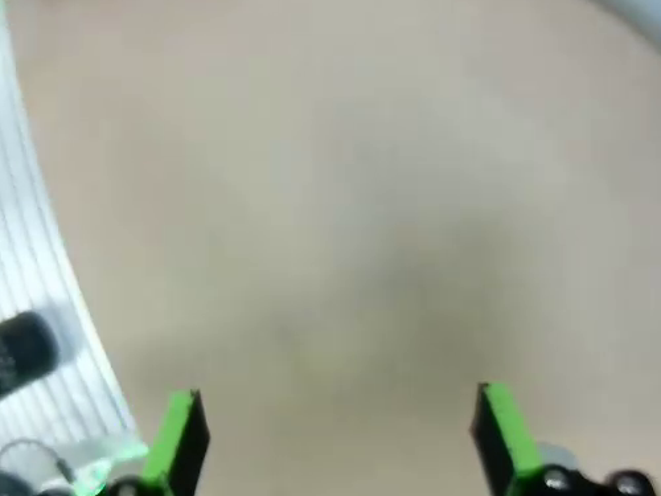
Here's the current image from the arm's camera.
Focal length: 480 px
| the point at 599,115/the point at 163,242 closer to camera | The point at 599,115. |
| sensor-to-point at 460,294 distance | 25.2 cm. |
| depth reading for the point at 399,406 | 26.5 cm. |
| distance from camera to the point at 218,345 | 27.9 cm. |
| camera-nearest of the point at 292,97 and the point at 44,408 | The point at 292,97. |
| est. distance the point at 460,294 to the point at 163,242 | 17.4 cm. |
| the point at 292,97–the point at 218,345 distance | 15.0 cm. |
